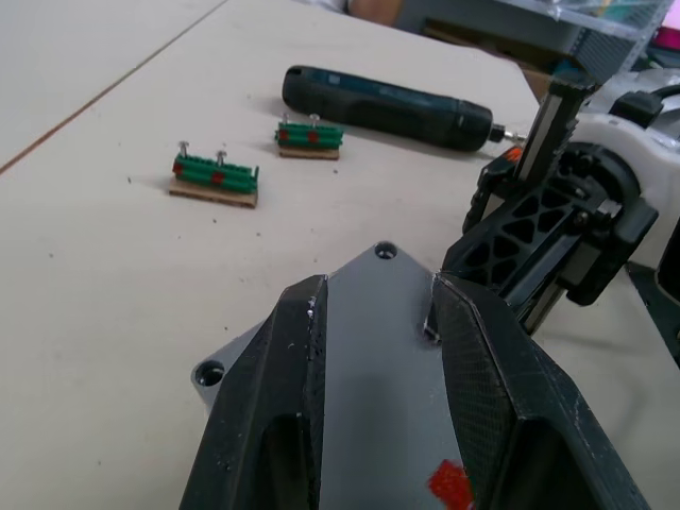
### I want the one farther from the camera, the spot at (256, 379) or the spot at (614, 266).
The spot at (614, 266)

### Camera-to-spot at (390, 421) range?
10.0 cm

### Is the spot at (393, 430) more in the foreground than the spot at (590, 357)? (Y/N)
Y

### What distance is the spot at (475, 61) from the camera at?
55.0 cm

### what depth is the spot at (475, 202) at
17.6 cm

